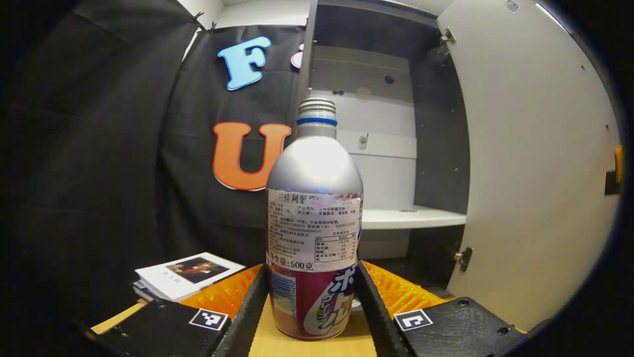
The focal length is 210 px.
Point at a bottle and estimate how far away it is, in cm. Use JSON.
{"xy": [314, 223], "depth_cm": 9.9}
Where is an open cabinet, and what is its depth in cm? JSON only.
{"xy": [386, 131], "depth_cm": 62.2}
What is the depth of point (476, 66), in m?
0.290
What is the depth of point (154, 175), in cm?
63.0
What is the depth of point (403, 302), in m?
0.085
